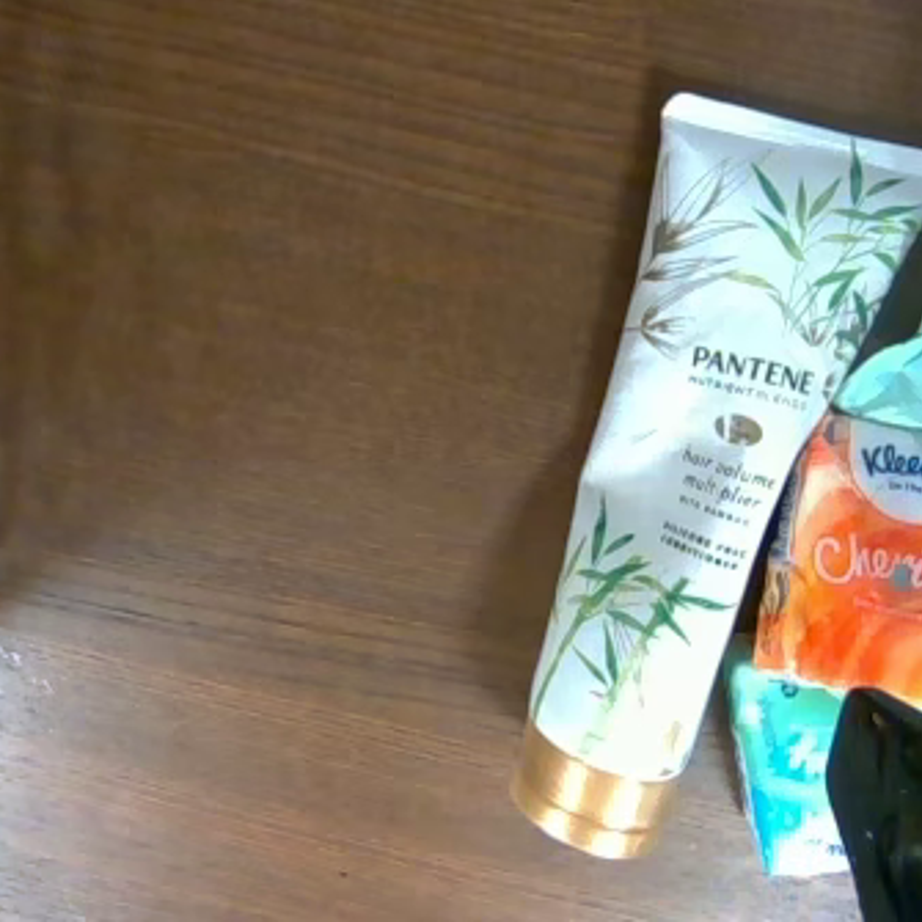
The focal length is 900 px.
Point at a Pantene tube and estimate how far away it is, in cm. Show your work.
Location: (788, 202)
Opposite edges: (637, 855), (810, 127)
Size in pixels = sqrt((810 - 637)^2 + (855 - 127)^2) = 748 px
Actual size ≈ 21.3 cm
Distance = focal length * actual size / size in pixels = 900 * 21.3 / 748 = 25.6 cm
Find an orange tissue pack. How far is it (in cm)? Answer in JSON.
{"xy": [898, 496], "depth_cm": 24.0}
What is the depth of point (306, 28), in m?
0.259
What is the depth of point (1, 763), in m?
0.338
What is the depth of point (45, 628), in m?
0.320
